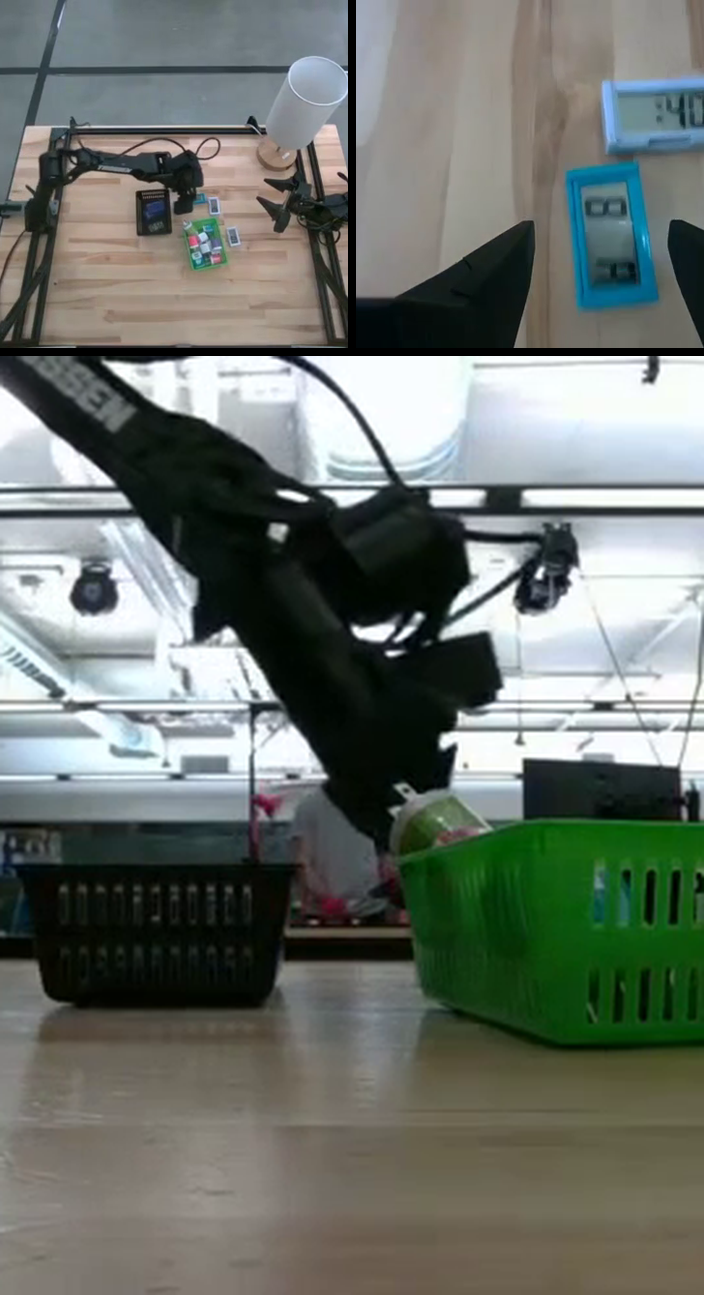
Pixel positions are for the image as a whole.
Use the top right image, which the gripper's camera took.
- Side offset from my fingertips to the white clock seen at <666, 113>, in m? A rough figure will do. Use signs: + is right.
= 0.03
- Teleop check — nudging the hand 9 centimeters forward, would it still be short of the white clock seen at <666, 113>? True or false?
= false
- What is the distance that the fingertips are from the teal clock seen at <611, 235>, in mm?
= 31
